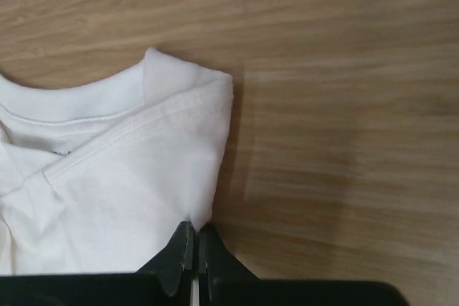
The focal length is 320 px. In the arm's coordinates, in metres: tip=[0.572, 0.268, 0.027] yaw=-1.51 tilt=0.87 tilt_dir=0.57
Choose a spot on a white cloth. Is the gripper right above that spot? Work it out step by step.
White cloth: pixel (76, 180)
Spot straight below the gripper: (201, 228)
Error right in the picture ≈ -0.077 m
Error up in the picture ≈ 0.021 m
Picture right, in the arm's axes = (cos(yaw), sin(yaw)) = (cos(-1.51), sin(-1.51)) = (0.061, -0.998)
Picture up, in the arm's axes = (-sin(yaw), cos(yaw)) = (0.998, 0.061)
Move = error right × picture right + error up × picture up = -0.077 × (0.061, -0.998) + 0.021 × (0.998, 0.061) = (0.016, 0.078) m
Goal = tip + move = (0.572, 0.268) + (0.016, 0.078) = (0.588, 0.346) m
Distance to move = √(0.016² + 0.078²) = 0.080 m
Lined up (within 0.02 m)? 0.080 ≥ 0.02, so no
